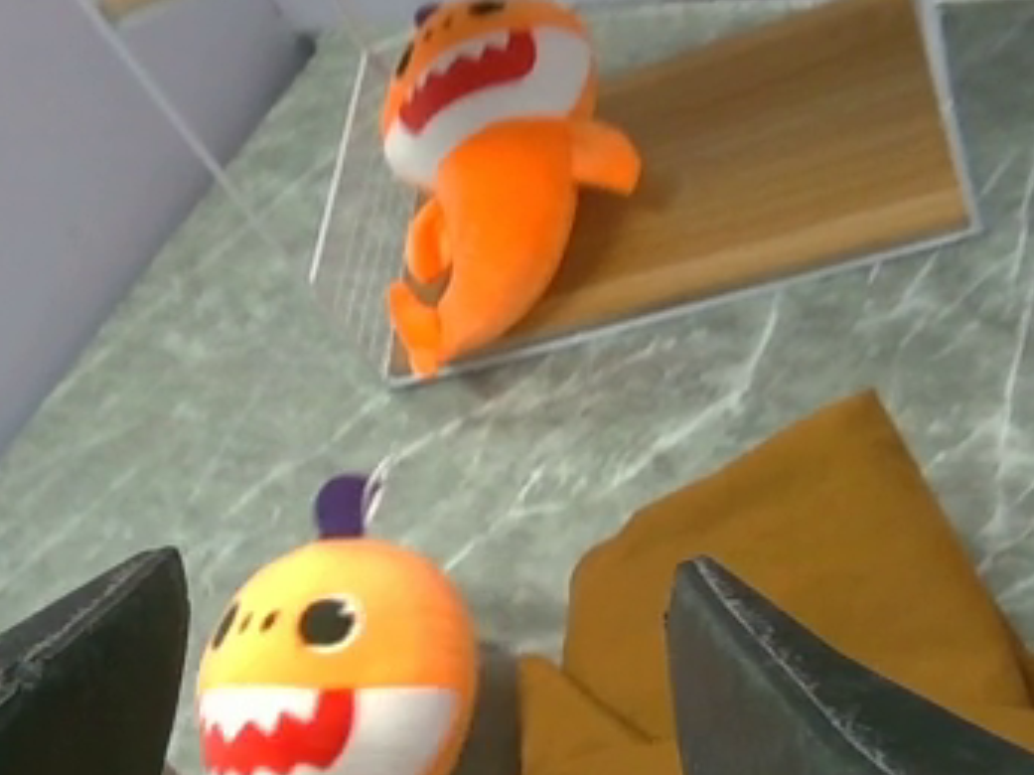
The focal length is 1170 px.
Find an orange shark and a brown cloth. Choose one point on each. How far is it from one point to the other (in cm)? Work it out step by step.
Orange shark: at (487, 123), depth ≈ 57.3 cm
Brown cloth: at (826, 520), depth ≈ 37.4 cm
Difference in the image plane ≈ 20.8 cm
Depth difference = 57.3 - 37.4 = 19.9 cm
Total distance = sqrt(difference in the image plane^2 + depth difference^2) = sqrt(20.8^2 + 19.9^2) = 28.8 cm
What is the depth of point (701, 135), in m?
0.614
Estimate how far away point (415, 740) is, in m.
0.393
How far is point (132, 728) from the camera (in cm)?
12.6
